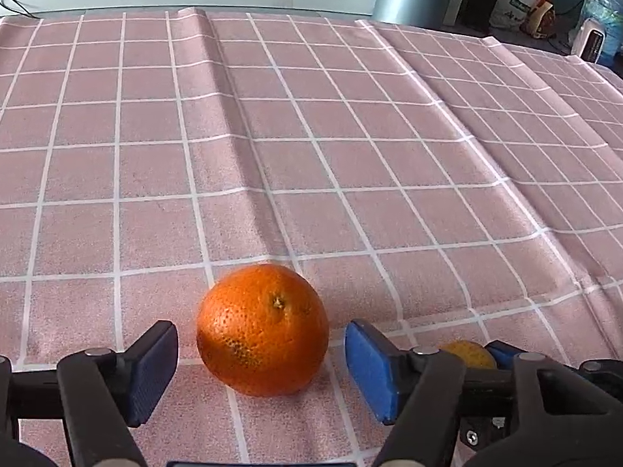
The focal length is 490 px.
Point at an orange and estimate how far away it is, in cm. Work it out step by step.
Location: (263, 331)
Edge pixels: (195, 337), (329, 323)
Apparent span = √((329 − 195)² + (337 − 323)²) = 135 px
True span ≈ 4.5 cm
Distance = focal length × true span ÷ apparent span = 490 × 4.5 ÷ 135 = 16.3 cm
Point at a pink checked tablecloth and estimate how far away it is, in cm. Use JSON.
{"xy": [127, 171], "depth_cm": 24.8}
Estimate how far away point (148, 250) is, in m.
0.211
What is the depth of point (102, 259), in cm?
20.3
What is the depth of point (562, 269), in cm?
23.5
